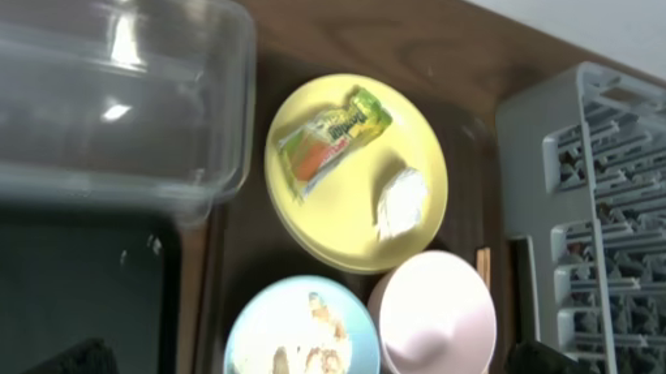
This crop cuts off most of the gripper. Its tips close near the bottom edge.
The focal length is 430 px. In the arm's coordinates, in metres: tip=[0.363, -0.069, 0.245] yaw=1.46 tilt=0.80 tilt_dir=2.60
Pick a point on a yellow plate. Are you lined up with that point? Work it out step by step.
Yellow plate: pixel (329, 222)
Going straight down, the gripper lands at: (178, 333)
Offset right in the image ≈ 0.121 m
Offset up in the image ≈ 0.097 m
Image right, in the arm's axes = (cos(yaw), sin(yaw)) = (cos(1.46), sin(1.46)) = (0.111, 0.994)
Image up, in the arm's axes = (-sin(yaw), cos(yaw)) = (-0.994, 0.111)
Move = offset right · image right + offset up · image up = 0.121 · (0.111, 0.994) + 0.097 · (-0.994, 0.111) = (-0.083, 0.131) m
Goal = tip + move = (0.363, -0.069) + (-0.083, 0.131) = (0.280, 0.062) m
Distance to move = √((-0.083)² + 0.131²) = 0.155 m
Lined up (within 0.02 m)? 0.155 ≥ 0.02, so no
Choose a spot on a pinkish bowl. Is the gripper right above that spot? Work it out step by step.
Pinkish bowl: pixel (430, 302)
Going straight down, the gripper lands at: (178, 333)
Offset right in the image ≈ 0.223 m
Offset up in the image ≈ 0.029 m
Image right, in the arm's axes = (cos(yaw), sin(yaw)) = (cos(1.46), sin(1.46)) = (0.111, 0.994)
Image up, in the arm's axes = (-sin(yaw), cos(yaw)) = (-0.994, 0.111)
Move = offset right · image right + offset up · image up = 0.223 · (0.111, 0.994) + 0.029 · (-0.994, 0.111) = (-0.004, 0.225) m
Goal = tip + move = (0.363, -0.069) + (-0.004, 0.225) = (0.359, 0.156) m
Distance to move = √((-0.004)² + 0.225²) = 0.225 m
Lined up (within 0.02 m)? 0.225 ≥ 0.02, so no
